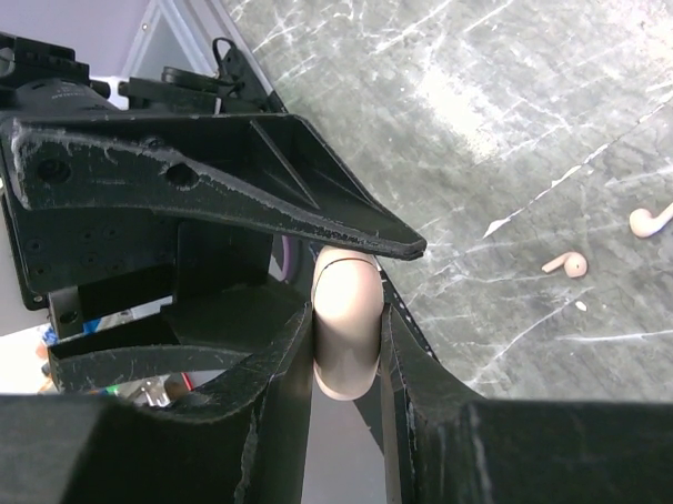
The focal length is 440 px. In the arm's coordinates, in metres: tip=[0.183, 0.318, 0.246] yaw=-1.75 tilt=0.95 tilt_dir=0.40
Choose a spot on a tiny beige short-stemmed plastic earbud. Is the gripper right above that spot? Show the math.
Tiny beige short-stemmed plastic earbud: at (645, 224)
Where the gripper would land: (547, 256)
Error right in the picture ≈ 0.063 m
Error up in the picture ≈ 0.026 m
Picture right, in the arm's axes = (cos(yaw), sin(yaw)) = (cos(-1.75), sin(-1.75)) = (-0.178, -0.984)
Picture up, in the arm's axes = (-sin(yaw), cos(yaw)) = (0.984, -0.178)
Move = error right × picture right + error up × picture up = 0.063 × (-0.178, -0.984) + 0.026 × (0.984, -0.178) = (0.014, -0.067) m
Goal = tip + move = (0.183, 0.318) + (0.014, -0.067) = (0.197, 0.251) m
Length of the move = √(0.014² + (-0.067)²) = 0.068 m
Lined up (within 0.02 m)? 0.068 ≥ 0.02, so no
